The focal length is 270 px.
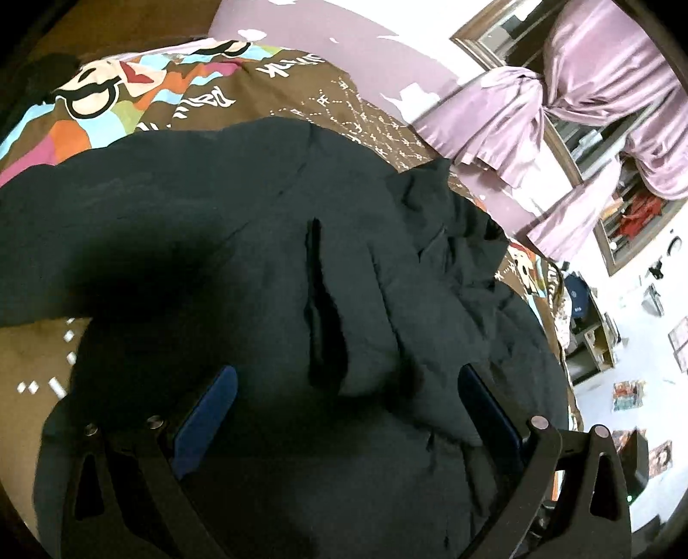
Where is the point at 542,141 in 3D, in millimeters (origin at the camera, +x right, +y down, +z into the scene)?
(819, -617, 738)

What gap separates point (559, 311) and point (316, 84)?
4.404 ft

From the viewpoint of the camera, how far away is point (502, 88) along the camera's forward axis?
601mm

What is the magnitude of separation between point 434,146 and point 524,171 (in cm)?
40.5

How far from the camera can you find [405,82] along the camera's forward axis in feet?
2.330

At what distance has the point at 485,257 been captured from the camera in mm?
347

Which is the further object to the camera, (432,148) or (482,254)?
(432,148)

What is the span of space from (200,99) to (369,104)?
22.92 inches

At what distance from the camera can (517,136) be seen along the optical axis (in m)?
0.705

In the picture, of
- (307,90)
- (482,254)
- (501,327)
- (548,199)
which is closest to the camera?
(501,327)

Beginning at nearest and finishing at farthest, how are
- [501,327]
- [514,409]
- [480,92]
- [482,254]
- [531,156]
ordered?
[514,409], [501,327], [482,254], [480,92], [531,156]

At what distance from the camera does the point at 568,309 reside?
38.18 inches

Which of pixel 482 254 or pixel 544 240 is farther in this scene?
pixel 544 240

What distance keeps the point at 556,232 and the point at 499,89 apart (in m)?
0.740

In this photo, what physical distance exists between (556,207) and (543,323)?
0.622 metres

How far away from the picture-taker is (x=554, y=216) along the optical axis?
0.940 meters

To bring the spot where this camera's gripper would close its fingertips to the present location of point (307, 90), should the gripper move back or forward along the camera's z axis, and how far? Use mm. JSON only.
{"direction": "forward", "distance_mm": 306}

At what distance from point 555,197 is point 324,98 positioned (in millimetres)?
1145

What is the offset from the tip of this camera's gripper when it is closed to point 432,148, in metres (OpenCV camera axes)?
(0.322, -0.559, 0.715)

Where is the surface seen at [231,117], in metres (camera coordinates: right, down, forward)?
(-0.153, -0.228, 0.270)

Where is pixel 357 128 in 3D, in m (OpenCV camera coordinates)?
(0.024, -0.336, 0.479)

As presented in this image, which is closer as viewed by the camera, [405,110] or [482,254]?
[482,254]

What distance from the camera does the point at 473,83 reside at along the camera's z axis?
0.628 metres

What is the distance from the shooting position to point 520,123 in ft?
2.180

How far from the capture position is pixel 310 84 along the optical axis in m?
0.444

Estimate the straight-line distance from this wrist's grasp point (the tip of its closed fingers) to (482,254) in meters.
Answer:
0.306
